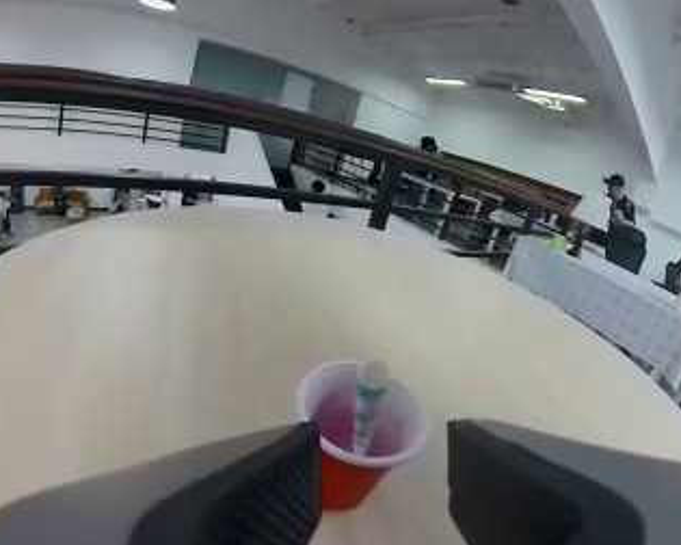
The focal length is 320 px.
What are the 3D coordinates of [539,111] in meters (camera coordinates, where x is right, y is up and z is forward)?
(3.846, 3.241, 5.323)

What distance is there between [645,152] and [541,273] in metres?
3.63

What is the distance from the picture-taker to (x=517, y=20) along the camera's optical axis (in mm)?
3405

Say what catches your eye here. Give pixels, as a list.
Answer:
- cup (351, 463)
- pale straw (372, 399)

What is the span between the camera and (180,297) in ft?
1.21

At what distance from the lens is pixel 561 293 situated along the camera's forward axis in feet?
4.45

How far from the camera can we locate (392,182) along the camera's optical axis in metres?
1.12

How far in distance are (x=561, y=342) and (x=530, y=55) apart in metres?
5.90

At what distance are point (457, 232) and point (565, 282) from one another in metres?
3.24

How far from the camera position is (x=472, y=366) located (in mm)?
363

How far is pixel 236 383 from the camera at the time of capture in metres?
0.27

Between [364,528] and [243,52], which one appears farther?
[243,52]

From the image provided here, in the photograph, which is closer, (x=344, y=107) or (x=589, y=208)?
(x=589, y=208)

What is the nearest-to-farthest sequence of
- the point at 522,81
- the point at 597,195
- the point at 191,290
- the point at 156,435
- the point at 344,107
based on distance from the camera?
the point at 156,435, the point at 191,290, the point at 597,195, the point at 522,81, the point at 344,107

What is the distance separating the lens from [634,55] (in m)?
1.66

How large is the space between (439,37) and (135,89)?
627.4 centimetres

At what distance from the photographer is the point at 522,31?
11.966 feet

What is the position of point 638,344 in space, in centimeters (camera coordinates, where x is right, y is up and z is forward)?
(128.1, -32.5, 105.4)
